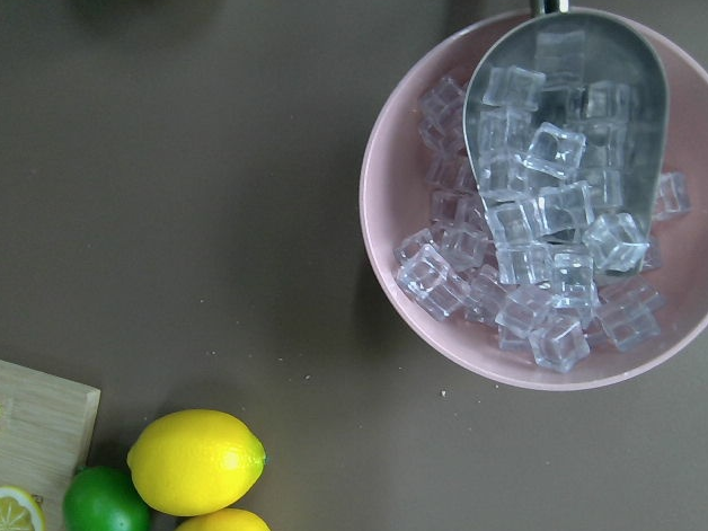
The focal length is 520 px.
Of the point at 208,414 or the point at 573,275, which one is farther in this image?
the point at 208,414

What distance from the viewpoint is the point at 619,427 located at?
357 mm

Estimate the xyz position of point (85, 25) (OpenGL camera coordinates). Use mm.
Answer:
(-213, 190, -412)

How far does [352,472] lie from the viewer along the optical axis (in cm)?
37.9

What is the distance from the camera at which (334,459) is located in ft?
1.248

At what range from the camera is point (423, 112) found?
0.315 metres

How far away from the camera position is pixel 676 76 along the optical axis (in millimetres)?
274

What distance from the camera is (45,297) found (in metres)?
0.411

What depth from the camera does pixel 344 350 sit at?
1.250ft

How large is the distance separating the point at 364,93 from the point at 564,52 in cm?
15.1

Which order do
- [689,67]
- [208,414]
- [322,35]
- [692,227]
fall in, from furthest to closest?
[322,35]
[208,414]
[692,227]
[689,67]

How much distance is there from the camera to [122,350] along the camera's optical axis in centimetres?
40.2

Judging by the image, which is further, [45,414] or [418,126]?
[45,414]

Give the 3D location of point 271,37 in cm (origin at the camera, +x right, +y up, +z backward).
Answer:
(-6.2, 17.2, -39.3)

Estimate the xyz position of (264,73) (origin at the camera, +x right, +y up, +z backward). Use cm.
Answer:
(-6.8, 14.4, -39.3)

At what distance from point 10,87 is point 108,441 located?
0.293 metres

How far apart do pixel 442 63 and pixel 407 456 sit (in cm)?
26.3

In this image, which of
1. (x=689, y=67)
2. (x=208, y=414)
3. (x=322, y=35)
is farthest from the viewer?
(x=322, y=35)

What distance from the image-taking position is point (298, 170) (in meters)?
0.388

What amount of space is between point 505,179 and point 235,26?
246 millimetres

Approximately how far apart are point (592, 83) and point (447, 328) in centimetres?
15.6

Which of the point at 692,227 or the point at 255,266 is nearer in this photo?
the point at 692,227

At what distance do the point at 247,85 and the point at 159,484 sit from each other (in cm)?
28.6
